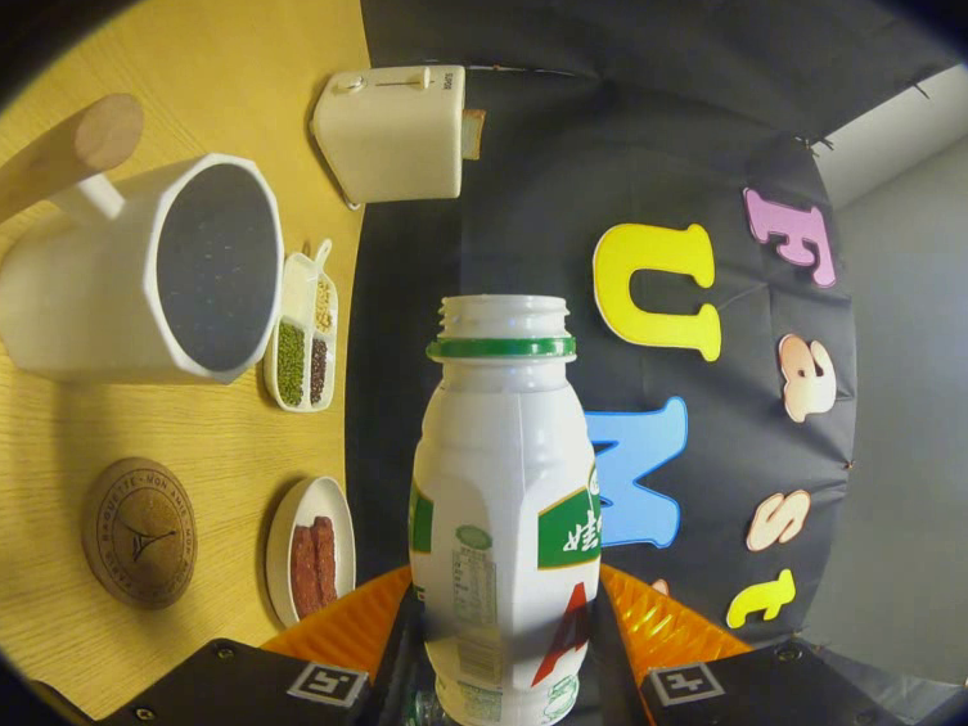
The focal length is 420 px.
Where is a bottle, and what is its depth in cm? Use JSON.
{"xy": [505, 487], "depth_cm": 9.4}
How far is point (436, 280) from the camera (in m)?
0.761
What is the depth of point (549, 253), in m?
0.800
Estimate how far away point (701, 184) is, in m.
0.873
